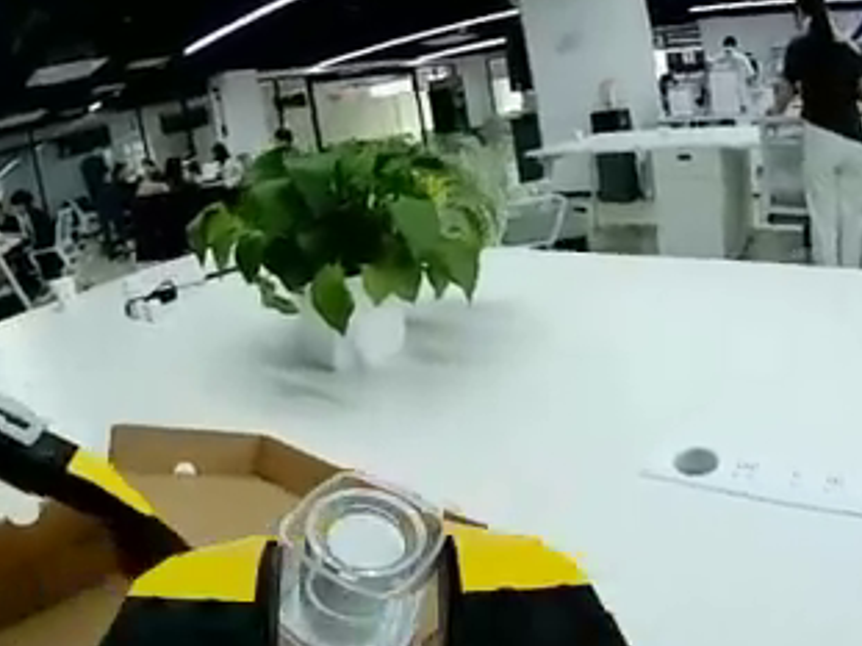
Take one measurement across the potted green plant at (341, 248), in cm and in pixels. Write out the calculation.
Actual size ≈ 28.0 cm
Opposite edges: (277, 313), (436, 154)
Apparent size = sqrt((436 - 277)^2 + (313 - 154)^2) = 225 px
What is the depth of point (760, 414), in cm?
44.4
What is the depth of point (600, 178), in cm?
439.5
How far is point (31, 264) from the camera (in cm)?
479.6
